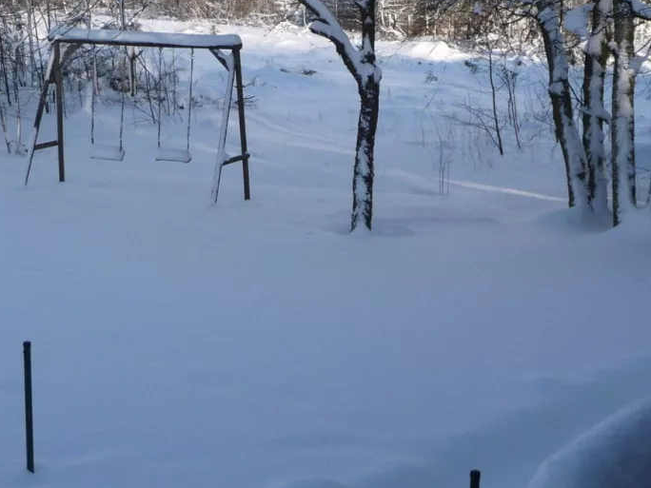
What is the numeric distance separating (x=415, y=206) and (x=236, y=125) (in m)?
11.6

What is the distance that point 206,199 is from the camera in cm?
1279

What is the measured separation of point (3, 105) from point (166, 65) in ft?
20.7

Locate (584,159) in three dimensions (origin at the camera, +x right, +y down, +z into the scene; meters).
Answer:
(2.96, -0.98, 11.16)

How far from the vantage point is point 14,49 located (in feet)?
70.5

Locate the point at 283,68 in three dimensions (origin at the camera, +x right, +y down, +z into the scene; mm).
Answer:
(-1291, -5325, 29231)

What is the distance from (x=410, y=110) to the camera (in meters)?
24.7

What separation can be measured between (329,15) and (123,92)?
11.5 meters

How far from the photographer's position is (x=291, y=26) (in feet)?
37.3

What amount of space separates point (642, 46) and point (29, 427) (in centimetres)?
879

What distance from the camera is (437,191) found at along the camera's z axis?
15.6 m

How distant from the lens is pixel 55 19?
21733 millimetres

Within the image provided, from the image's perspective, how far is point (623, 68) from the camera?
10.1m

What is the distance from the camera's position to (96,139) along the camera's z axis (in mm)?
18927

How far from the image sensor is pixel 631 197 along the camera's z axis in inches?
412

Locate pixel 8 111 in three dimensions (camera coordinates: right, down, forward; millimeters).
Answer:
(-6875, -2871, 20847)
